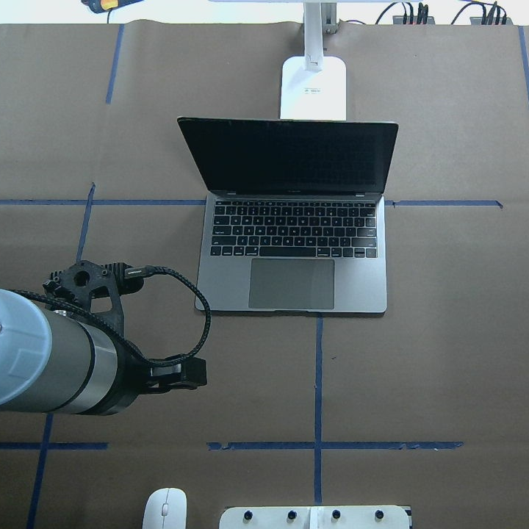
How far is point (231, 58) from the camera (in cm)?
101.3
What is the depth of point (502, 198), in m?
0.902
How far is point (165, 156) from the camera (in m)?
0.931
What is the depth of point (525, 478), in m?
0.743
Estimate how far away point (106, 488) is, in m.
0.733
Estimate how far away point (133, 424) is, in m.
0.763
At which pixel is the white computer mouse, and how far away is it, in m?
(165, 507), 0.705 m
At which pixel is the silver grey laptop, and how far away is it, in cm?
(294, 217), 87.7 cm
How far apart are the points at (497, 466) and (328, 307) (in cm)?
34.3
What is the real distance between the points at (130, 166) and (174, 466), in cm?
51.7
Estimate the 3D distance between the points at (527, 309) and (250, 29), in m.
0.754
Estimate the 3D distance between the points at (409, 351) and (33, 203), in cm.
68.9
